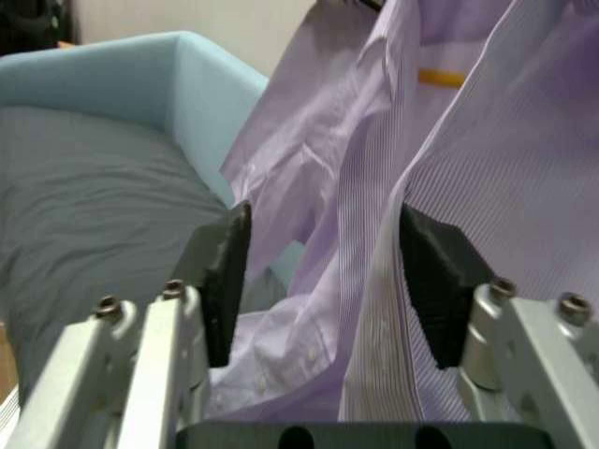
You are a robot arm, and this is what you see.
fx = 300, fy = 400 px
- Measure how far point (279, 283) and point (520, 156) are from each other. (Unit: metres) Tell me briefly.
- That's roughly 0.695 meters.
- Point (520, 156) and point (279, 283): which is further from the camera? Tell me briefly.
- Point (279, 283) is the more distant one.
